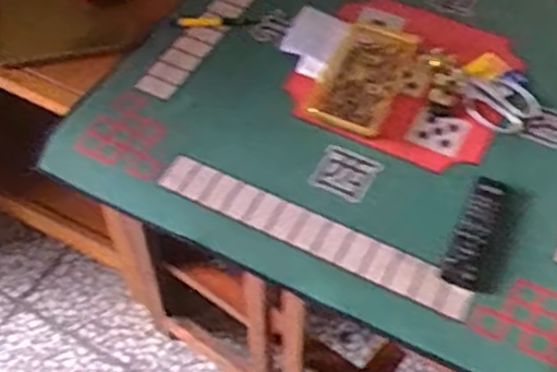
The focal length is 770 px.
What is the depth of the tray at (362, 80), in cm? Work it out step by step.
Edges: (386, 28), (340, 128)
Physical size across the view: about 16.6 cm
Size in pixels = sqrt((386 - 340)^2 + (128 - 28)^2) = 110 px
Depth = focal length * physical size / size in pixels = 770 * 16.6 / 110 = 116.2 cm
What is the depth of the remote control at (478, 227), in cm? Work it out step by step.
Edges: (498, 181), (458, 286)
Physical size across the view: about 14.2 cm
Size in pixels = sqrt((498 - 458)^2 + (286 - 181)^2) = 112 px
Depth = focal length * physical size / size in pixels = 770 * 14.2 / 112 = 97.6 cm
